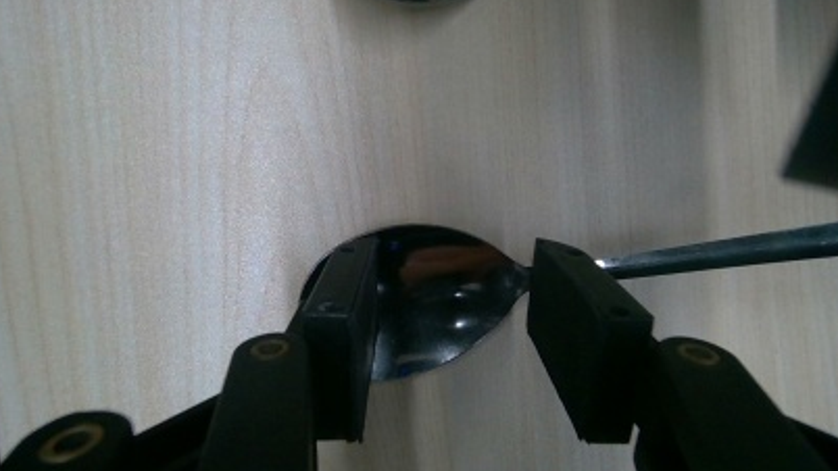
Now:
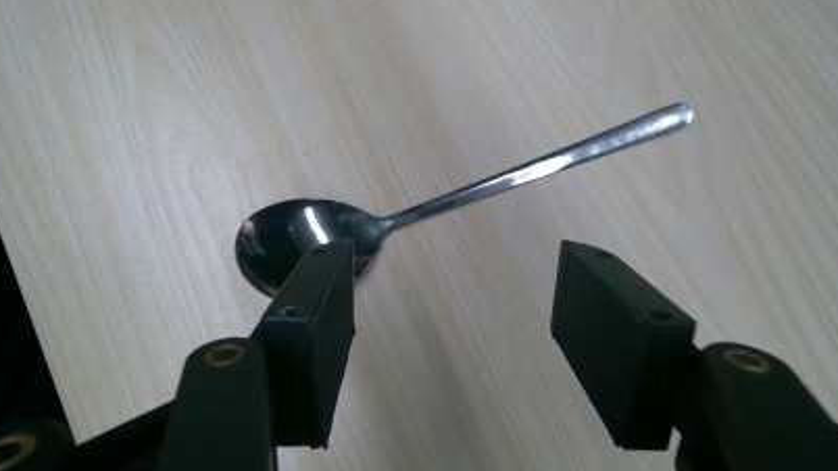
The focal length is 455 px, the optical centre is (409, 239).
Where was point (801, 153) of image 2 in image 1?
out of view
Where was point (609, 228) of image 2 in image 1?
out of view
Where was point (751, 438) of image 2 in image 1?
on the gripper
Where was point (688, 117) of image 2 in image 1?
out of view
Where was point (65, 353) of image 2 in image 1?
out of view
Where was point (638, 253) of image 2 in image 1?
out of view
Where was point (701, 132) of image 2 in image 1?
out of view
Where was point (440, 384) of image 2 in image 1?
out of view
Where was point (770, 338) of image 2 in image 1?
out of view
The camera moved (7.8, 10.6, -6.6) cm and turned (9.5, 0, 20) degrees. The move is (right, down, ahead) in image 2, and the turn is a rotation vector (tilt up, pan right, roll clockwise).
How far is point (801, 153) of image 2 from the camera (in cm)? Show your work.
In image 1: out of view, so can't triangulate
Depth by eye ~ 18.8 cm
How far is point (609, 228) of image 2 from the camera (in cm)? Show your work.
In image 1: out of view, so can't triangulate
Depth by eye ~ 17.6 cm
